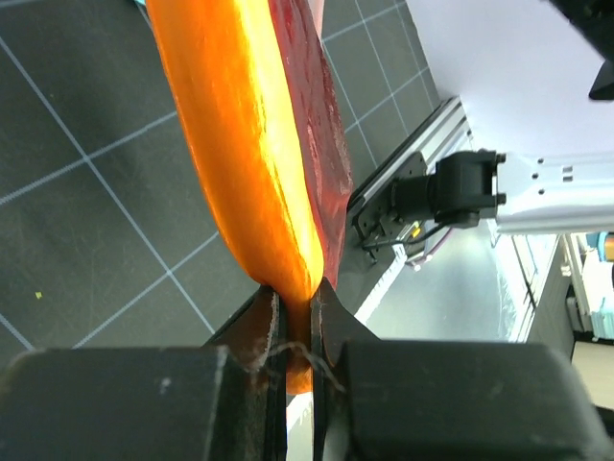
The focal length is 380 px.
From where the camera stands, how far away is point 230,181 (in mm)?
100

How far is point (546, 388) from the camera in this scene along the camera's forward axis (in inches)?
1.25

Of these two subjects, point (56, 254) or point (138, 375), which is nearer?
point (138, 375)

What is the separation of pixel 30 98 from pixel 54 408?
0.301 m

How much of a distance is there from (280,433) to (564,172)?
1.422 feet

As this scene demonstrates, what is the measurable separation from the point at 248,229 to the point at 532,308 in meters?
1.028

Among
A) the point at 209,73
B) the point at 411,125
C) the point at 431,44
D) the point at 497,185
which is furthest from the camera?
the point at 431,44

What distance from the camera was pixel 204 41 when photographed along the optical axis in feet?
0.281

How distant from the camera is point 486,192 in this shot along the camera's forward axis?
0.419 metres

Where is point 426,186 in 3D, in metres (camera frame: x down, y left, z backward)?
(-0.058, -0.152, -0.482)

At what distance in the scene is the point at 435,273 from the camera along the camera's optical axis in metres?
0.612

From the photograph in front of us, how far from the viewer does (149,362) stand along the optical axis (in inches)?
1.30

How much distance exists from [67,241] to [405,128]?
480mm

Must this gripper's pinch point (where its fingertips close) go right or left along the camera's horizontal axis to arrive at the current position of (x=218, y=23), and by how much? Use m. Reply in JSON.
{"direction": "left", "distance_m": 0.017}

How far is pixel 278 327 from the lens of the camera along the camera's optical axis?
3.44 inches

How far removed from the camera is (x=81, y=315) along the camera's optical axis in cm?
26.9

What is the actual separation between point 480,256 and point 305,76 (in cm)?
69.4

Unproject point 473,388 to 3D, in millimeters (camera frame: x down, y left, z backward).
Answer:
(13, -14, -32)

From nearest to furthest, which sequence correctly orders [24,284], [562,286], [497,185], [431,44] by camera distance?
[24,284], [497,185], [431,44], [562,286]

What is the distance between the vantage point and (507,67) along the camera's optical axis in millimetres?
636

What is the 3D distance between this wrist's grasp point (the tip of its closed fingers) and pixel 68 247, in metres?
0.204

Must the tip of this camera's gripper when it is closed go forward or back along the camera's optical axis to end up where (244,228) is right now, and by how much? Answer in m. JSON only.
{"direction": "back", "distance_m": 0.043}

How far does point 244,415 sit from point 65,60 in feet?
1.039

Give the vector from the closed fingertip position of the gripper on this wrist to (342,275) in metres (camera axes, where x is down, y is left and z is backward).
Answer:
(0.033, -0.044, -0.304)

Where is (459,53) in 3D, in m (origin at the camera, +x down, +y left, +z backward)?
(-0.318, -0.269, -0.664)

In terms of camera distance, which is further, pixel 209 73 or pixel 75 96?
pixel 75 96
